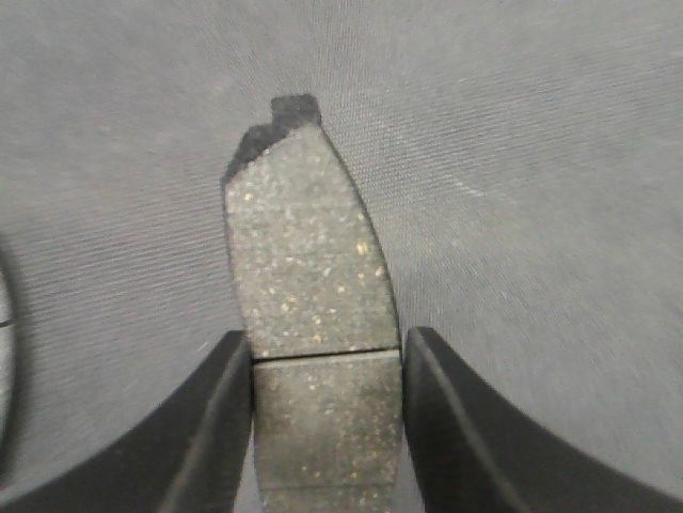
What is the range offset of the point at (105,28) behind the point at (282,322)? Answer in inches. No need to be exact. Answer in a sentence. In this image, the point at (105,28) is behind the point at (282,322) by roughly 6 inches.
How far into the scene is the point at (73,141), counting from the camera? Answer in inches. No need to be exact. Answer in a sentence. In this image, the depth of the point at (73,141) is roughly 10 inches.
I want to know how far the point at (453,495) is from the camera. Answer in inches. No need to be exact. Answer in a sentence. The range from the camera to the point at (453,495) is 3 inches.
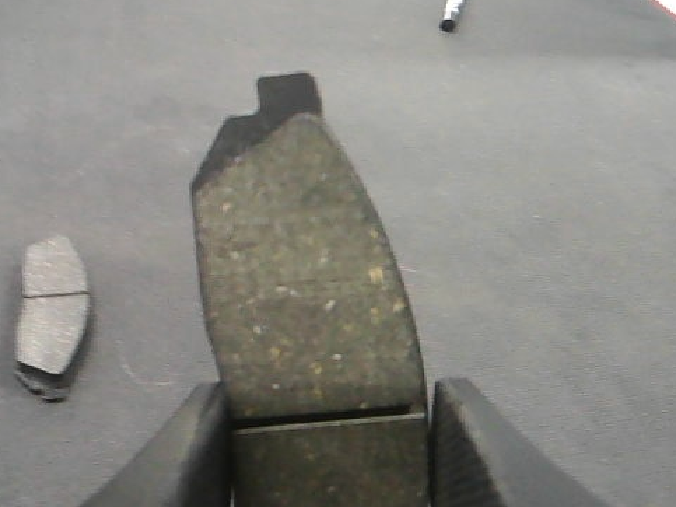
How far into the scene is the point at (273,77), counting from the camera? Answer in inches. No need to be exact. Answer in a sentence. In this image, the depth of the point at (273,77) is roughly 6 inches.
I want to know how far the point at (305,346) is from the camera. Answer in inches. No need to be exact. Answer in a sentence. The range from the camera to the point at (305,346) is 5 inches.
